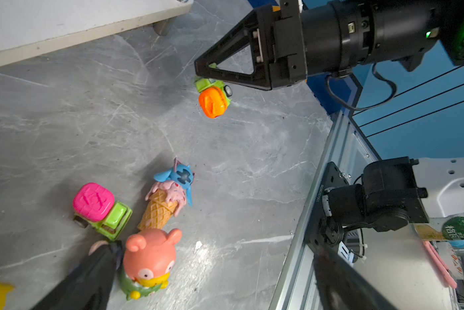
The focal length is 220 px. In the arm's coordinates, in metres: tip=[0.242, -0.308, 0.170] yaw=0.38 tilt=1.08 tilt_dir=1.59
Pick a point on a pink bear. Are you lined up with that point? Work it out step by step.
Pink bear: at (150, 258)
Where the gripper would land if lowered vertically: (135, 261)
Offset right in the image ≈ 0.009 m
Offset up in the image ≈ 0.002 m
Image right, in the arm's axes = (cos(yaw), sin(yaw)) = (cos(0.38), sin(0.38)) = (0.929, 0.371)
Image up, in the arm's axes = (-sin(yaw), cos(yaw)) = (-0.371, 0.929)
Move = offset right * image right + offset up * image up = 0.009 * (0.929, 0.371) + 0.002 * (-0.371, 0.929) = (0.008, 0.005) m
Goal = tip + move = (0.242, -0.308) + (0.008, 0.005) = (0.250, -0.303) m
Length of the move = sqrt(0.008^2 + 0.005^2) = 0.009 m
Lined up (within 0.02 m)? 0.009 < 0.02, so yes
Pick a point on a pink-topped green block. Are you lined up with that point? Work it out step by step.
Pink-topped green block: at (102, 210)
Where the gripper would land if lowered vertically: (135, 261)
Offset right in the image ≈ -0.028 m
Offset up in the image ≈ 0.035 m
Image right, in the arm's axes = (cos(yaw), sin(yaw)) = (cos(0.38), sin(0.38)) = (0.929, 0.371)
Image up, in the arm's axes = (-sin(yaw), cos(yaw)) = (-0.371, 0.929)
Move = offset right * image right + offset up * image up = -0.028 * (0.929, 0.371) + 0.035 * (-0.371, 0.929) = (-0.039, 0.022) m
Goal = tip + move = (0.242, -0.308) + (-0.039, 0.022) = (0.203, -0.286) m
Length of the move = sqrt((-0.039)^2 + 0.022^2) = 0.045 m
Lined up (within 0.02 m)? 0.045 >= 0.02, so no
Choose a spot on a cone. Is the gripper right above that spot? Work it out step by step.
Cone: at (170, 196)
Where the gripper would land if lowered vertically: (135, 261)
Offset right in the image ≈ 0.030 m
Offset up in the image ≈ 0.053 m
Image right, in the arm's axes = (cos(yaw), sin(yaw)) = (cos(0.38), sin(0.38)) = (0.929, 0.371)
Image up, in the arm's axes = (-sin(yaw), cos(yaw)) = (-0.371, 0.929)
Move = offset right * image right + offset up * image up = 0.030 * (0.929, 0.371) + 0.053 * (-0.371, 0.929) = (0.008, 0.060) m
Goal = tip + move = (0.242, -0.308) + (0.008, 0.060) = (0.250, -0.248) m
Length of the move = sqrt(0.008^2 + 0.060^2) = 0.061 m
Lined up (within 0.02 m)? 0.061 >= 0.02, so no
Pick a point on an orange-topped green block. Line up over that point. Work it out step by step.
Orange-topped green block: at (213, 99)
Where the gripper would land if lowered vertically: (135, 261)
Offset right in the image ≈ 0.047 m
Offset up in the image ≈ 0.139 m
Image right, in the arm's axes = (cos(yaw), sin(yaw)) = (cos(0.38), sin(0.38)) = (0.929, 0.371)
Image up, in the arm's axes = (-sin(yaw), cos(yaw)) = (-0.371, 0.929)
Move = offset right * image right + offset up * image up = 0.047 * (0.929, 0.371) + 0.139 * (-0.371, 0.929) = (-0.008, 0.147) m
Goal = tip + move = (0.242, -0.308) + (-0.008, 0.147) = (0.234, -0.161) m
Length of the move = sqrt((-0.008)^2 + 0.147^2) = 0.147 m
Already lined up (within 0.02 m)? 0.147 >= 0.02, so no
